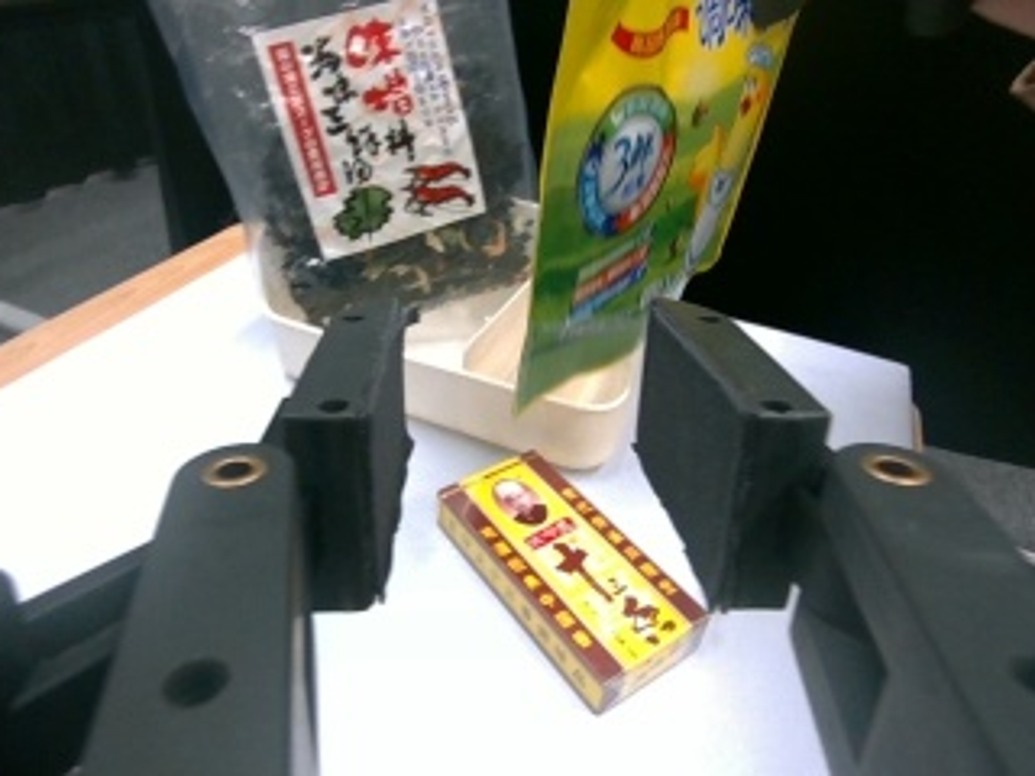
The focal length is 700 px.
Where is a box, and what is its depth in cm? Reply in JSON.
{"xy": [570, 577], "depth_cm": 29.9}
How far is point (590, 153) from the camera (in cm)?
20.2
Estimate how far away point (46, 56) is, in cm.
208.3
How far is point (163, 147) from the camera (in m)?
1.379
